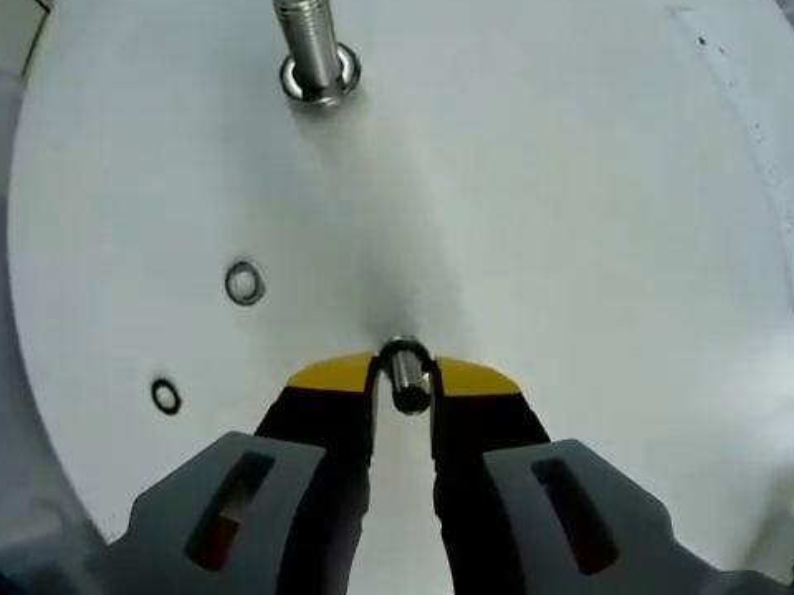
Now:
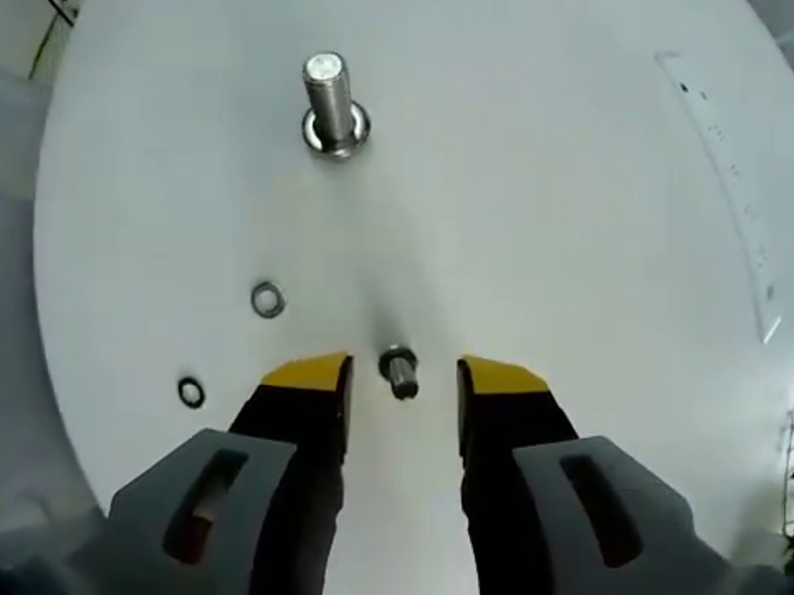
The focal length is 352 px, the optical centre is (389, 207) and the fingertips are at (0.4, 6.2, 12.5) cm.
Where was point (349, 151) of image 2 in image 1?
[336, 99]
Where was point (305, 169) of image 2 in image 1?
[284, 124]
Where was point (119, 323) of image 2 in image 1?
[91, 318]
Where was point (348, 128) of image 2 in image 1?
[334, 72]
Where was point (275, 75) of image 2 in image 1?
[256, 37]
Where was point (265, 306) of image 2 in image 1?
[241, 291]
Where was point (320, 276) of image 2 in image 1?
[303, 252]
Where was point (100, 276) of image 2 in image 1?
[71, 268]
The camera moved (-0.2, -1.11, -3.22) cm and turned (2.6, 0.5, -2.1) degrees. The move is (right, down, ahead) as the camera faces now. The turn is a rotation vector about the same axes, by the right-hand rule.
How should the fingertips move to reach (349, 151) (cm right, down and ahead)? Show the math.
In image 1: (336, 99)
Lens distortion: small
Corrected for the turn = (336, 99) rotated by (-2.6, -0.5, 2.1) degrees = (337, 114)
Disparity in y = 114 - 151 = -37 px
Pixels from centre = 114 - 207 = -93 px
Depth = (focal length * move down - pixels from centre * move ahead) / disparity = (352 * (-1.11) - (-93) * (-3.22)) / (-37) = (-390.72 - 299.46) / (-37) = -690.18 / (-37) = 18.7 cm
Right of the camera = (x - centre x) * depth / focal length = (349 - 389) * 18.7 / 352 = -2.1 cm
Down from the camera = (y - centre y) * depth / focal length = (151 - 207) * 18.7 / 352 = -3.0 cm
Offset = (right, down, depth) - fingertips = (-2.1, -3.0, 18.7) - (0.4, 6.2, 12.5) = (-2.5, -9.2, 6.2) cm
Would the fingertips close on that exact spot? no
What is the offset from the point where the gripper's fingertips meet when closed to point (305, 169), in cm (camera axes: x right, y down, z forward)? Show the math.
In image 1: (284, 124)
Lens distortion: too large to triangulate
Estimated depth: about 19.3 cm
Right of the camera = (x - centre x) * depth / focal length = (305 - 389) * 19.3 / 352 = -4.6 cm
Down from the camera = (y - centre y) * depth / focal length = (169 - 207) * 19.3 / 352 = -2.1 cm
Offset = (right, down, depth) - fingertips = (-4.6, -2.1, 19.3) - (0.4, 6.2, 12.5) = (-5.0, -8.3, 6.8) cm
Would the fingertips close on that exact spot? no
